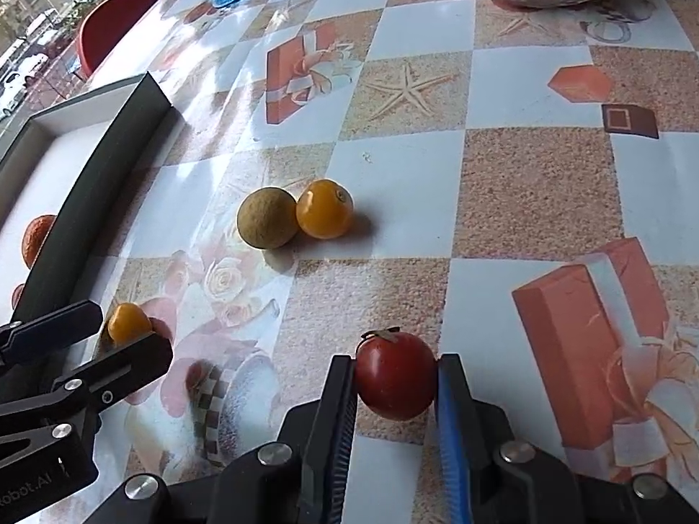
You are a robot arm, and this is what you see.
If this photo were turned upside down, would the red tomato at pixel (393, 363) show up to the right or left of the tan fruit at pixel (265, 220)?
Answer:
left
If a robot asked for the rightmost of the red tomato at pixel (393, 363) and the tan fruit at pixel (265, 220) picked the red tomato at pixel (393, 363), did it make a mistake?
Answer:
no
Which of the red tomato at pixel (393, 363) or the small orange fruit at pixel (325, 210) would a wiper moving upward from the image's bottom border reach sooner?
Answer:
the red tomato
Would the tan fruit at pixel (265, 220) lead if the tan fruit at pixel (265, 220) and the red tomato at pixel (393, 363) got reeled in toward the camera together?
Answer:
no
